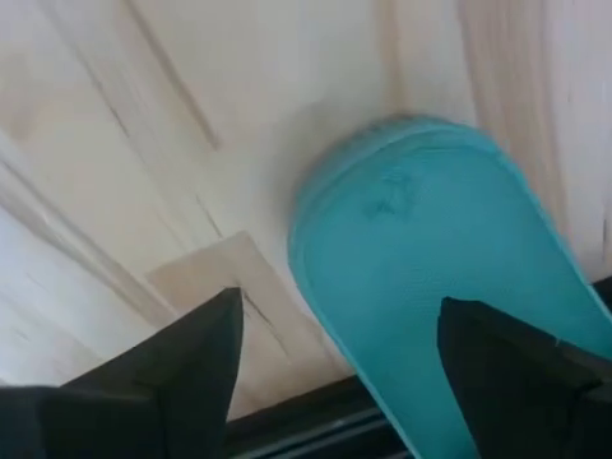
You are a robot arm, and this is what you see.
Relative move from jaws to the teal slide? (in meters)

0.030 metres right / 0.010 metres up / 0.033 metres forward

